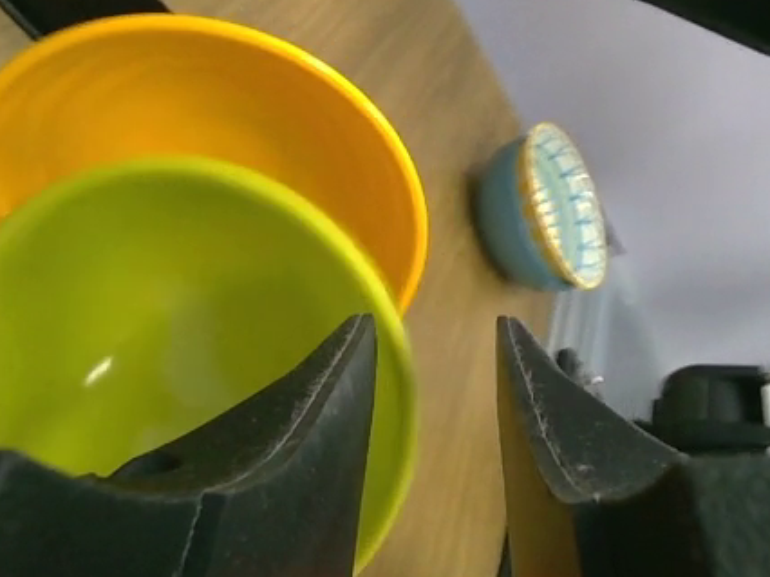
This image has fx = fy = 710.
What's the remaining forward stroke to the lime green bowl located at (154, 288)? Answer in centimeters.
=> 2.7 cm
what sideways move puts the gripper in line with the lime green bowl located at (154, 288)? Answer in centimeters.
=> Left by 7.4 cm
